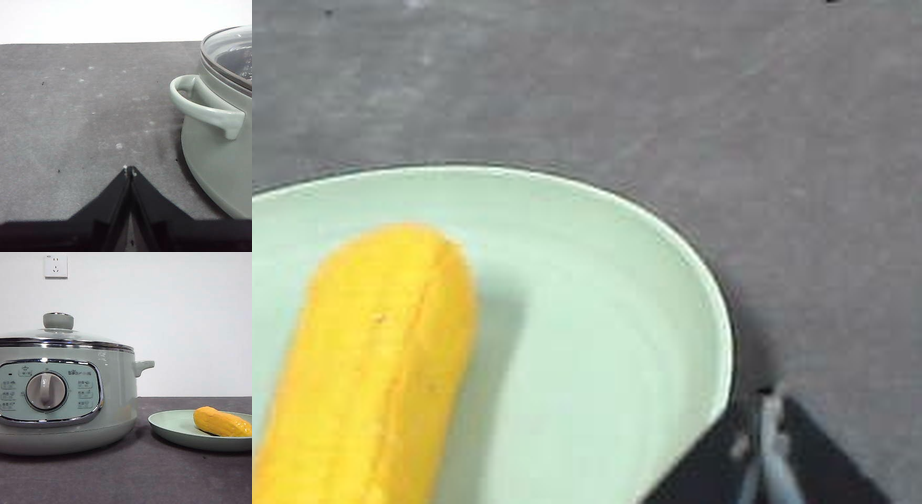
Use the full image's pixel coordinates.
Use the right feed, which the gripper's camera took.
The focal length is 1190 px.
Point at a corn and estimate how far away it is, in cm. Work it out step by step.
Position in the image: (362, 441)
Opposite edges: (266, 423), (440, 468)
Size in pixels = √((440 − 266)² + (468 − 423)²) = 180 px
Real size ≈ 3.9 cm
Distance from the camera = focal length × real size / size in pixels = 1190 × 3.9 / 180 = 25.8 cm
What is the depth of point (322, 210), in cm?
36.1
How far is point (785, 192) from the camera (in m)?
0.389
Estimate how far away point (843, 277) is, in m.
0.350
